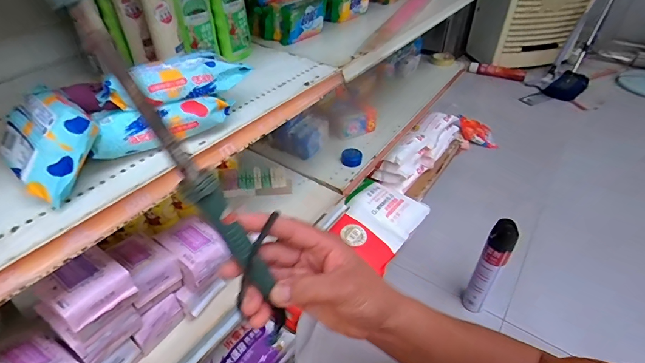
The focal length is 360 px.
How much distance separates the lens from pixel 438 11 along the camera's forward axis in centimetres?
123.2

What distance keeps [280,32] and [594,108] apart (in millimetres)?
2103

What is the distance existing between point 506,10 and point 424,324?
205.1cm

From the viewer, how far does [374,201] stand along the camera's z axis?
116.4cm

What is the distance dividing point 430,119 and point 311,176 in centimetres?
73.5

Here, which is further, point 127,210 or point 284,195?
point 284,195

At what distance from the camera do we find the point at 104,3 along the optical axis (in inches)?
21.12

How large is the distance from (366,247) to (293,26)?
628 mm

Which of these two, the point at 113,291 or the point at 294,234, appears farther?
the point at 113,291

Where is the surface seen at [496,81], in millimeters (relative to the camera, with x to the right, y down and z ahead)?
(1044, -599, 2172)

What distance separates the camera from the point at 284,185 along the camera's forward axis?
2.792ft

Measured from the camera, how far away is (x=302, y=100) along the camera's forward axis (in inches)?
23.22

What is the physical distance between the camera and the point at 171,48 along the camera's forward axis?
1.755 feet

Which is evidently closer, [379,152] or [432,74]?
[379,152]

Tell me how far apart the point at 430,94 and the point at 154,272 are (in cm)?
105.0

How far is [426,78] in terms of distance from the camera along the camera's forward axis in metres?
1.305

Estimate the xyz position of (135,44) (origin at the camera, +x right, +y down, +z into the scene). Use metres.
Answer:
(-0.289, -0.213, 0.561)

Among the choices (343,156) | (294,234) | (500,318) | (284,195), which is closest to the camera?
(294,234)

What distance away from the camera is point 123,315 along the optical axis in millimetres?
474

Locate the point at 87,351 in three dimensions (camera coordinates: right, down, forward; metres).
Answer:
(-0.290, 0.210, 0.446)

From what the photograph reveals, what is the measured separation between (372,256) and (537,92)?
1800 millimetres

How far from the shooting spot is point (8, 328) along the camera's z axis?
0.617m

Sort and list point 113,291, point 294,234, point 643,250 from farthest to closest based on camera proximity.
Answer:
point 643,250 > point 113,291 > point 294,234
